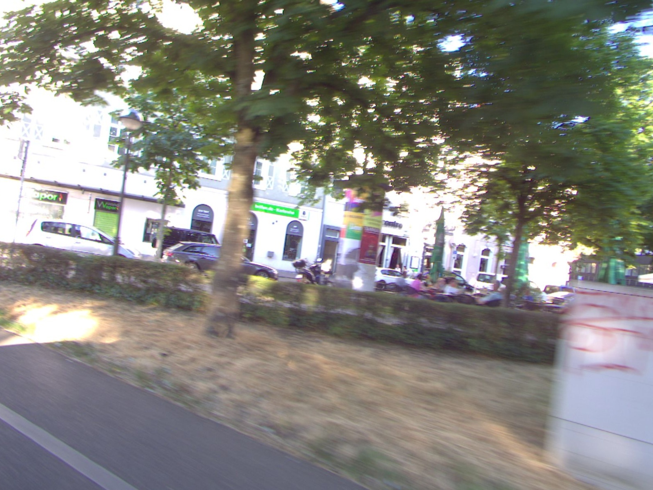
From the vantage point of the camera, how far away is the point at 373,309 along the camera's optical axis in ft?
22.5

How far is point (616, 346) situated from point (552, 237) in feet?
38.8

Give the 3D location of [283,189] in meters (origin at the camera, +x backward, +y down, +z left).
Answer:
(-27.90, -3.66, 2.96)

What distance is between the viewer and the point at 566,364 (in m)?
6.58

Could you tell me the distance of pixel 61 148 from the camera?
73.9ft

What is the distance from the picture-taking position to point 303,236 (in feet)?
93.9

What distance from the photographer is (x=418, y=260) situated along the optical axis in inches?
1284

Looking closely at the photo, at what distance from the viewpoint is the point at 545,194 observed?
11.7m

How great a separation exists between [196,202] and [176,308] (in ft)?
63.0

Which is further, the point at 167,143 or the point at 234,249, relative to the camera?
the point at 167,143

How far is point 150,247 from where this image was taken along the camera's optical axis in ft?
80.3

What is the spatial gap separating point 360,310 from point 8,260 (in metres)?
7.32

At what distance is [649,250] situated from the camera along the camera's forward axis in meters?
23.1

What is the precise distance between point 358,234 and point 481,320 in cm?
626

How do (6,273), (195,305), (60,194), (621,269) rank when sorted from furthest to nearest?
(60,194) > (621,269) > (6,273) > (195,305)

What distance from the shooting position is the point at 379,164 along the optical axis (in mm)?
7327

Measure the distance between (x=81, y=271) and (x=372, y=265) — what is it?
26.1 feet

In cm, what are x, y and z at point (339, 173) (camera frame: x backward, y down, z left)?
(-892, -151, -29)

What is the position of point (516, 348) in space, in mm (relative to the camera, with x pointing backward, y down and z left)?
(-6556, 1649, -3148)

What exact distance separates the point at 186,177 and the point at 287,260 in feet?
45.1

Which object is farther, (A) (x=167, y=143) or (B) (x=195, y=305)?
(A) (x=167, y=143)

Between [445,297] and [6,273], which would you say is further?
[445,297]

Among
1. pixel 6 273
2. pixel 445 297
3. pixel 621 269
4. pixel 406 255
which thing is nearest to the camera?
pixel 6 273
